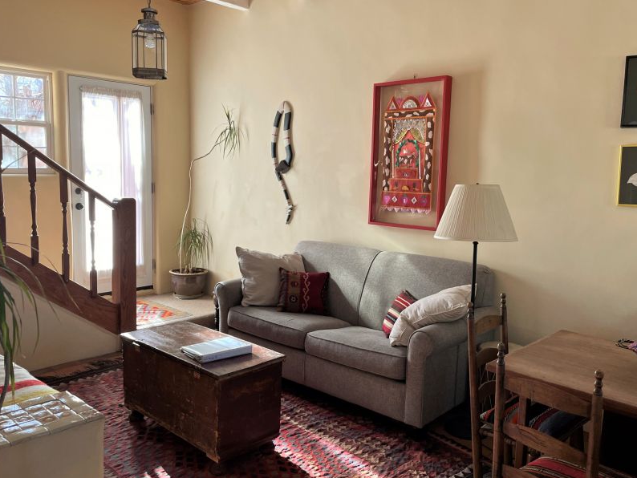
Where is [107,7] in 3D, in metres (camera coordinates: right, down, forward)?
(-2.00, -2.20, 5.30)

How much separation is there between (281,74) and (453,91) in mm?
1781

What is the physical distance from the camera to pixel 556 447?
166 cm

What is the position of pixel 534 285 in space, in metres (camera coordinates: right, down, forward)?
(1.33, 0.29, 3.39)

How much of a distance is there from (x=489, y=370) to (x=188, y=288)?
405 centimetres

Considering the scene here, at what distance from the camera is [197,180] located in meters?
5.99

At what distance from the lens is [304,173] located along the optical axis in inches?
188

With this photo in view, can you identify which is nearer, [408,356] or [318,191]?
[408,356]

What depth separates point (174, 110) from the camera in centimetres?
591

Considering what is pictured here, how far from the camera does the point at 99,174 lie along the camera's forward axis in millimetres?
5432

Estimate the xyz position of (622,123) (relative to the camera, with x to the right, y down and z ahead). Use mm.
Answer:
(1644, -621, 2970)

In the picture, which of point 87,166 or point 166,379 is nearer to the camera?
point 166,379

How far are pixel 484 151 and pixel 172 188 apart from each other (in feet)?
11.7

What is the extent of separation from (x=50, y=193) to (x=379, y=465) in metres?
3.90

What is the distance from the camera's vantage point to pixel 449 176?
3.78 m

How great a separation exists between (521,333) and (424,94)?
5.64ft

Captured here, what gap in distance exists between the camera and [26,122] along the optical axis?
492cm

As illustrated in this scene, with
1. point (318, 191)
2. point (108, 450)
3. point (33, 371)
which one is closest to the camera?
point (108, 450)

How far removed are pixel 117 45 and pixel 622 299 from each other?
486 cm

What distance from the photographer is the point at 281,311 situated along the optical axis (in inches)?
154

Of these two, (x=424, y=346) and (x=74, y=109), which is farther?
(x=74, y=109)

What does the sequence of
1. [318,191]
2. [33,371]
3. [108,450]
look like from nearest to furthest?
1. [108,450]
2. [33,371]
3. [318,191]

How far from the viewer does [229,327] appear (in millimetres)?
4045
